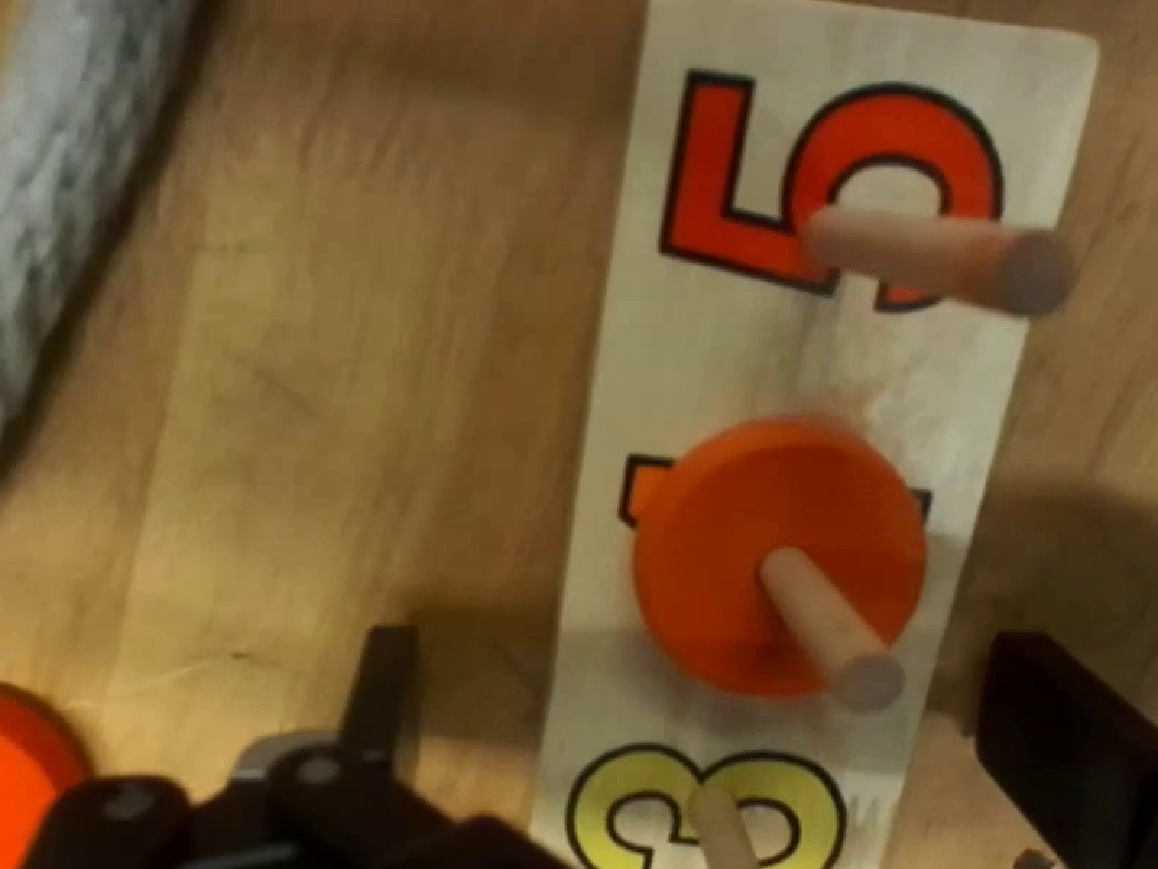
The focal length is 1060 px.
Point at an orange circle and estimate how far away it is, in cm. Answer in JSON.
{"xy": [712, 557], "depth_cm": 13.8}
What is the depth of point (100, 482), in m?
0.155
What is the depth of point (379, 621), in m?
0.161
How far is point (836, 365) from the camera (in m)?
0.137
